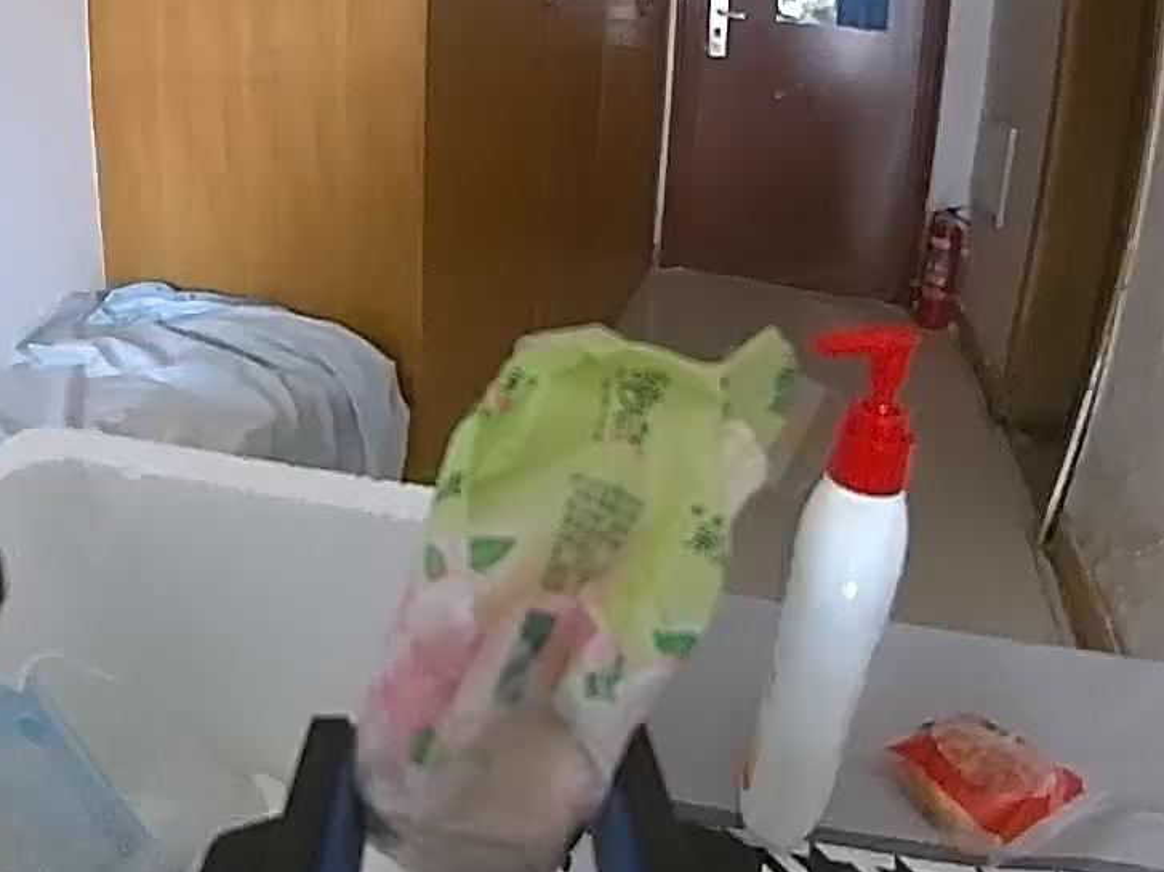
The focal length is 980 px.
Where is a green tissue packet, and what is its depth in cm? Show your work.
Location: (572, 591)
Edge pixels: (424, 525), (694, 648)
Apparent span = √((694 − 424)² + (648 − 525)²) = 297 px
Physical span ≈ 3.5 cm
Distance from the camera = focal length × physical span ÷ apparent span = 980 × 3.5 ÷ 297 = 11.5 cm
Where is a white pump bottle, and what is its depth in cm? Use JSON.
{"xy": [836, 623], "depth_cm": 30.1}
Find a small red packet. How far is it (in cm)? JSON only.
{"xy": [988, 767], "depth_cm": 35.1}
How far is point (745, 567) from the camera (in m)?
1.898
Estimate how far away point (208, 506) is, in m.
0.271
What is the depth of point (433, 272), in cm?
143.1
